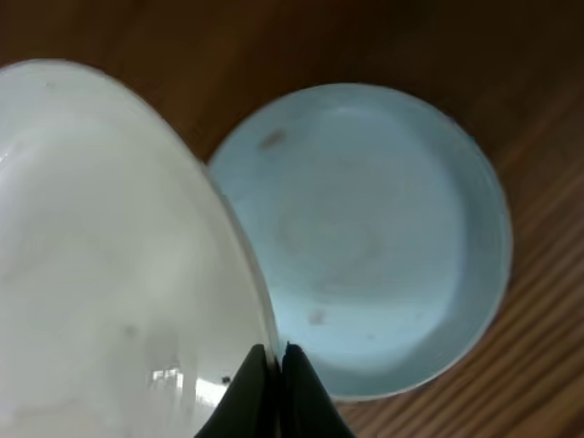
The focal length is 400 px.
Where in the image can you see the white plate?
[73,280]

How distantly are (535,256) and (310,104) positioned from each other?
156 mm

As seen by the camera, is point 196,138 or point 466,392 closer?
point 466,392

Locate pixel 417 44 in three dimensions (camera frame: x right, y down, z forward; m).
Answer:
(0.074, -0.103, 0.235)

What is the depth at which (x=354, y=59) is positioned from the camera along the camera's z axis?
0.801ft

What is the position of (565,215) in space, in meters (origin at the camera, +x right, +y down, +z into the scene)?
(0.148, -0.002, 0.218)

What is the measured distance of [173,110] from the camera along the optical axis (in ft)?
0.91

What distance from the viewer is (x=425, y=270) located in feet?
0.77

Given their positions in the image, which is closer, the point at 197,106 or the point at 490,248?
the point at 490,248

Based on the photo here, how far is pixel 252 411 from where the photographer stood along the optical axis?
2.45 inches

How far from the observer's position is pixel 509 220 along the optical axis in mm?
222

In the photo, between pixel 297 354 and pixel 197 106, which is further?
pixel 197 106

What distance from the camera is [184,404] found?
11.7 cm

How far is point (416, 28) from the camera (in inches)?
9.24

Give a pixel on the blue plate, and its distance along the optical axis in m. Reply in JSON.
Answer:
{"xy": [378, 231], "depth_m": 0.241}

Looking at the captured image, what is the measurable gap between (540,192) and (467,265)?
5.5 centimetres

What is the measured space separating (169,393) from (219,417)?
6.8cm

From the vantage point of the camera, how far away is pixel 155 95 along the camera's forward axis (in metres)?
0.28

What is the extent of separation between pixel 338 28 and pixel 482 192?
132 mm
